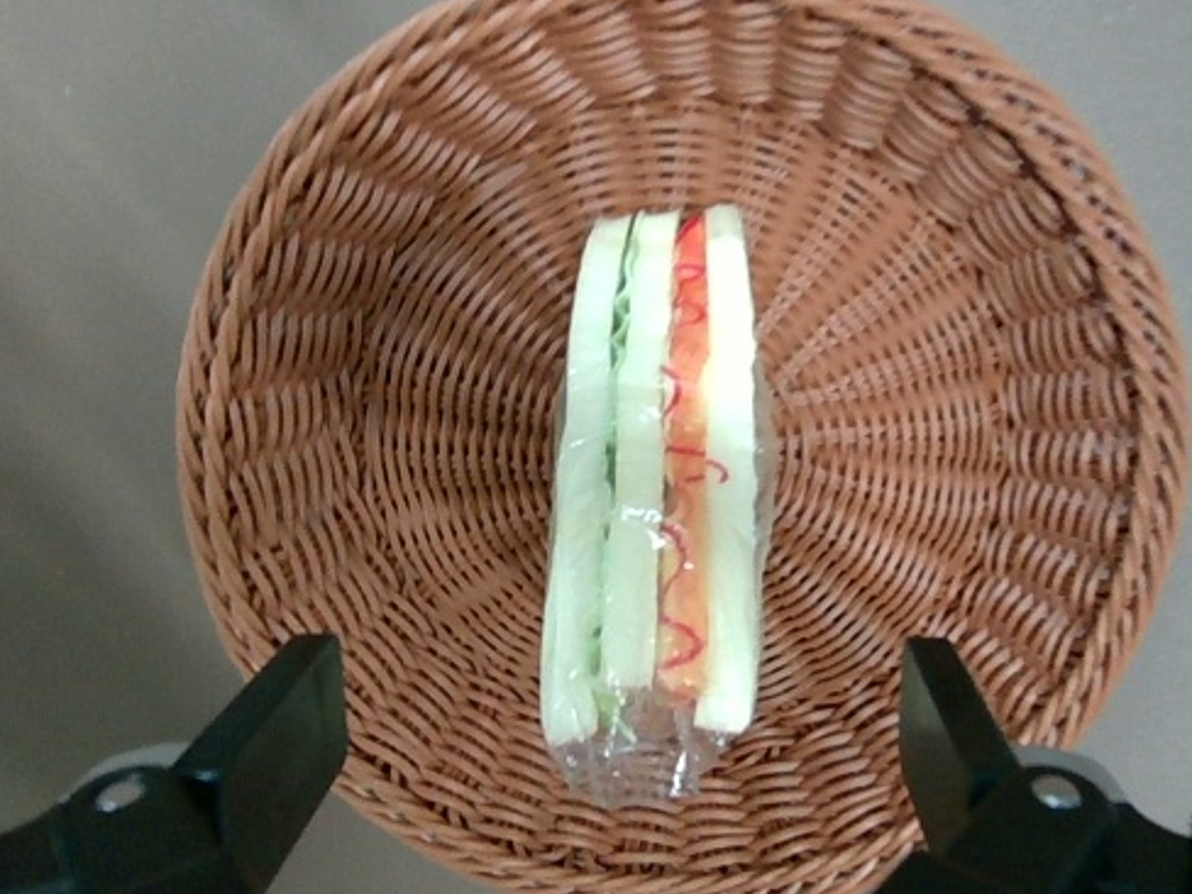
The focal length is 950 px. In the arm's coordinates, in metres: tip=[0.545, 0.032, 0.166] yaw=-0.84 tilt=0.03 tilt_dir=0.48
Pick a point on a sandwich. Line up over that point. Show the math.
Sandwich: pixel (658, 506)
Spot straight below the gripper: (645, 536)
Error right in the picture ~ 0.003 m
Error up in the picture ~ 0.004 m
Picture right, in the arm's axes = (cos(yaw), sin(yaw)) = (cos(-0.84), sin(-0.84)) = (0.667, -0.745)
Picture up, in the arm's axes = (-sin(yaw), cos(yaw)) = (0.745, 0.667)
Move = error right * picture right + error up * picture up = 0.003 * (0.667, -0.745) + 0.004 * (0.745, 0.667) = (0.005, 0.000) m
New position = tip + move = (0.545, 0.032) + (0.005, 0.000) = (0.550, 0.032) m
Distance to move = sqrt(0.005**2 + 0.000**2) = 0.005 m
Lined up before moving (within 0.02 m)? 0.005 < 0.02, so yes
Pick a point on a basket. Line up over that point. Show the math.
Basket: pixel (330, 311)
Spot straight below the gripper: (645, 536)
Error right in the picture ~ -0.101 m
Error up in the picture ~ 0.046 m
Picture right, in the arm's axes = (cos(yaw), sin(yaw)) = (cos(-0.84), sin(-0.84)) = (0.667, -0.745)
Picture up, in the arm's axes = (-sin(yaw), cos(yaw)) = (0.745, 0.667)
Move = error right * picture right + error up * picture up = -0.101 * (0.667, -0.745) + 0.046 * (0.745, 0.667) = (-0.033, 0.106) m
New position = tip + move = (0.545, 0.032) + (-0.033, 0.106) = (0.512, 0.138) m
Distance to move = sqrt((-0.033)**2 + 0.106**2) = 0.111 m
Lined up before moving (within 0.02 m)? 0.111 >= 0.02, so no
